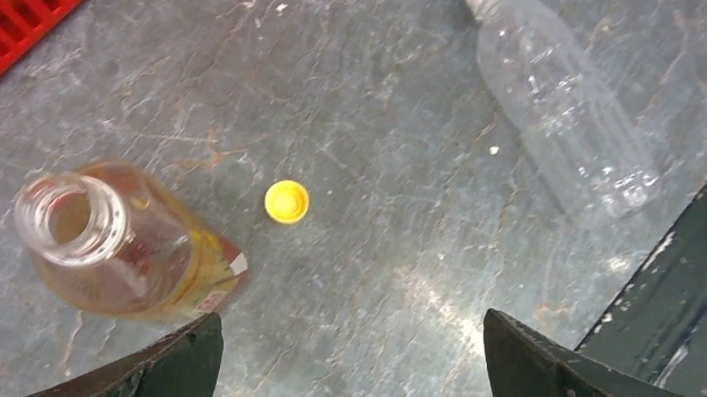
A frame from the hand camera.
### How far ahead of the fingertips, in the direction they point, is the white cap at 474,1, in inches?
11.8 in

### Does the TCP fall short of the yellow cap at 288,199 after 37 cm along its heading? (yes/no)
No

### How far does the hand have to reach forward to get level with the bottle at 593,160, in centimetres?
17.4 cm

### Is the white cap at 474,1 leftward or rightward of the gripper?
Right

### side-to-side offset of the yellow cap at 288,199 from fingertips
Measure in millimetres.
Left: 48 mm

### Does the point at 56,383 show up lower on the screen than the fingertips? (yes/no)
Yes

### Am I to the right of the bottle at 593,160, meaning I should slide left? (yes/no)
No

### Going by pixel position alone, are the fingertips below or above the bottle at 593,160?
Below

